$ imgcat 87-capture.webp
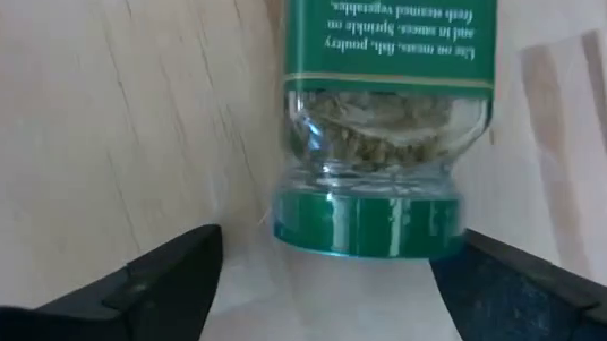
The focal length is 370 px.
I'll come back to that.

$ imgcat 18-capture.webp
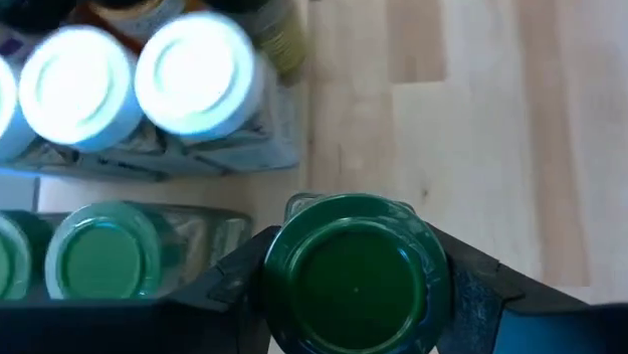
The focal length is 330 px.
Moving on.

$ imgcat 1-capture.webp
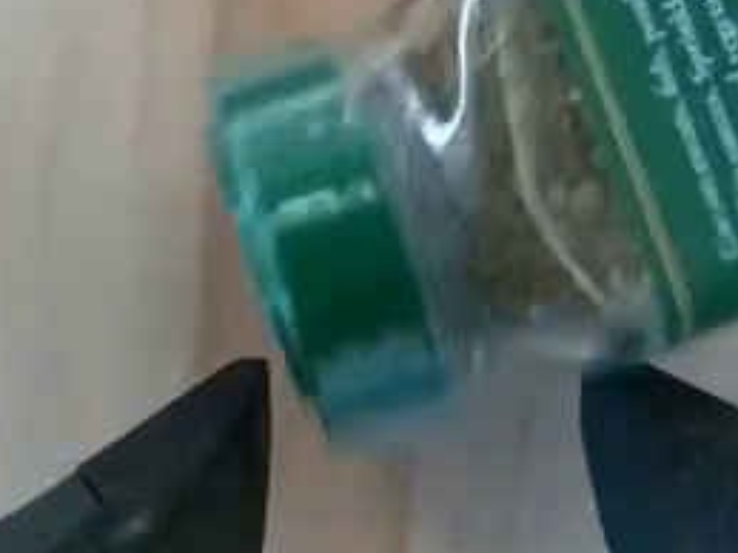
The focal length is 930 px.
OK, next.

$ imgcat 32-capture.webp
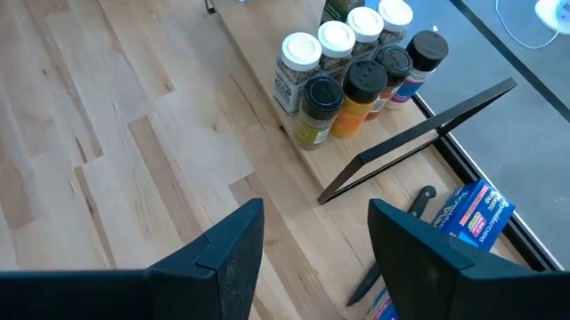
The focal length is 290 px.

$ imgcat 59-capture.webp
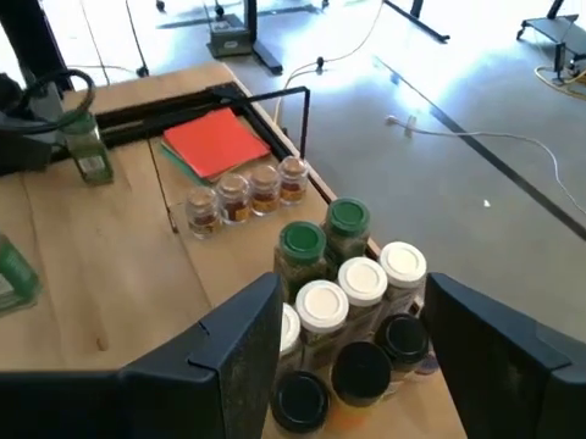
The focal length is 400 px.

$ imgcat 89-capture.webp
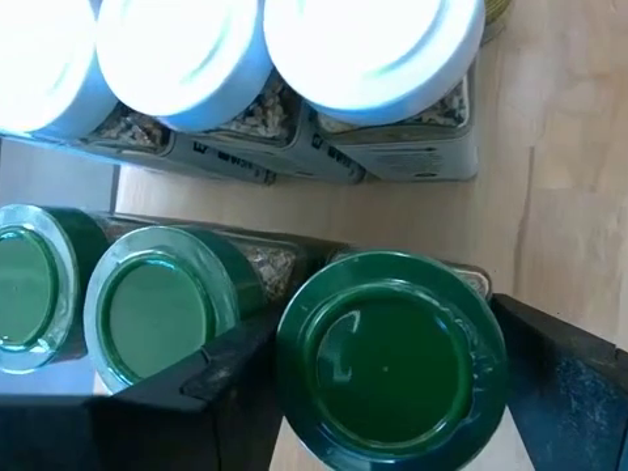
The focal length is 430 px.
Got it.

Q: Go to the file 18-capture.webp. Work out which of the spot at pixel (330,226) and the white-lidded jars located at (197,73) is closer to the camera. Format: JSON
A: {"value": "spot at pixel (330,226)"}
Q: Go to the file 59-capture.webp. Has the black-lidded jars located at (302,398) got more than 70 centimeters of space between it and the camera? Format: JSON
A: {"value": false}
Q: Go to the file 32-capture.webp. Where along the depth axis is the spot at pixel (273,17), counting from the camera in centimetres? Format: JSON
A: {"value_cm": 47.0}
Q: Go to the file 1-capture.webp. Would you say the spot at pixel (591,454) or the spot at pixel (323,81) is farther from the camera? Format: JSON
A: {"value": "spot at pixel (591,454)"}
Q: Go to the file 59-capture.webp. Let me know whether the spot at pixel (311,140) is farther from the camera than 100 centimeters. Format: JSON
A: {"value": true}
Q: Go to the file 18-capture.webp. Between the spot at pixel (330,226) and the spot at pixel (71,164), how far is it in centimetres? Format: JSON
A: {"value_cm": 14.3}
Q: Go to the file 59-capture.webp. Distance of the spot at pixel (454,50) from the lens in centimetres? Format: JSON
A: {"value_cm": 276.8}
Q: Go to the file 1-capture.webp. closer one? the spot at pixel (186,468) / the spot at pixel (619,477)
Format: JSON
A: {"value": "spot at pixel (186,468)"}
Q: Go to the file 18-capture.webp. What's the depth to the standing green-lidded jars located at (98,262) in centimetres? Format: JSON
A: {"value_cm": 10.4}
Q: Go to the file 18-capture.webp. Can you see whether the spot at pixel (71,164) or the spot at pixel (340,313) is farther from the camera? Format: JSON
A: {"value": "spot at pixel (71,164)"}
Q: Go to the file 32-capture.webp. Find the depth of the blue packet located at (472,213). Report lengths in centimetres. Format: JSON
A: {"value_cm": 37.5}
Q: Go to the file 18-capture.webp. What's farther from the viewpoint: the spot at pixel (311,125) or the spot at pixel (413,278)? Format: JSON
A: {"value": "spot at pixel (311,125)"}
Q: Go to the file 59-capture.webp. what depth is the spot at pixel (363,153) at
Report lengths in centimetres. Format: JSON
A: {"value_cm": 197.0}
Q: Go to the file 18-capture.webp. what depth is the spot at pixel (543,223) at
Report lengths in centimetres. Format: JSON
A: {"value_cm": 23.4}
